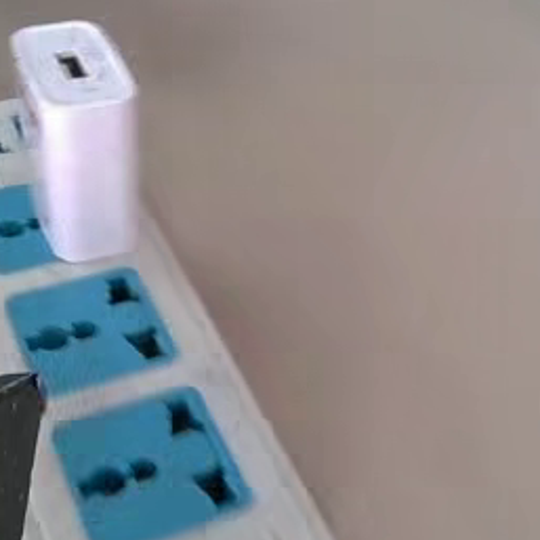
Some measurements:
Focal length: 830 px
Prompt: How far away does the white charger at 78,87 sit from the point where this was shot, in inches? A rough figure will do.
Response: 8 in

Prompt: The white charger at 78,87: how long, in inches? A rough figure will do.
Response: 2 in

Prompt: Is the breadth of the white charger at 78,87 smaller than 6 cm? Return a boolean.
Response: true

